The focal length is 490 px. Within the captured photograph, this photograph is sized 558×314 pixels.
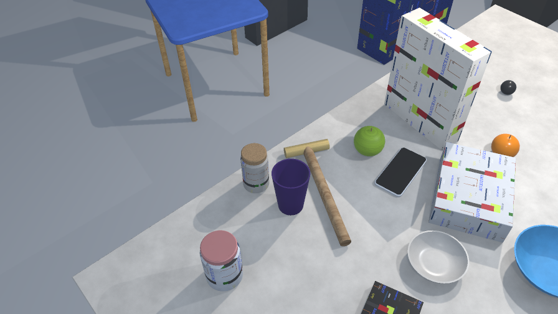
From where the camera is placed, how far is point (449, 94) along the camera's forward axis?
3.594ft

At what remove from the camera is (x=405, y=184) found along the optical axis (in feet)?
3.68

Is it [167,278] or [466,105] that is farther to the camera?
[466,105]

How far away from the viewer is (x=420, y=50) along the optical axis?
3.644 feet

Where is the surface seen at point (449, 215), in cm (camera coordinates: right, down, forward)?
(35.9, 12.3, 102.0)

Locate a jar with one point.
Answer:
[221, 260]

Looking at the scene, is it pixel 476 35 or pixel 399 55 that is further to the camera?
pixel 476 35

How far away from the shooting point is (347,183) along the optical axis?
1138 mm

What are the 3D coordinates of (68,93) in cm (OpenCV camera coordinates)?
(-105.3, -31.7, 243.7)

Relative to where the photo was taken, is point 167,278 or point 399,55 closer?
point 167,278

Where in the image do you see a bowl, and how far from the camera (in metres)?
[438, 256], 1.001 metres

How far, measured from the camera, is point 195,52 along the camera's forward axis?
2647mm

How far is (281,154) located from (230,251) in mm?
372

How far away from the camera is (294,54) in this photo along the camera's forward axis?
8.599 ft

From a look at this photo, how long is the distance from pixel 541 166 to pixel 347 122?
18.74 inches

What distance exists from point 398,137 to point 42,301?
4.406ft

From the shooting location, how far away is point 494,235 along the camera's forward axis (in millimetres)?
1017

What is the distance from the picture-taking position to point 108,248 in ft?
6.03

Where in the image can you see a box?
(474,192)

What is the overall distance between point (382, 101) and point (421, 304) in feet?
1.94
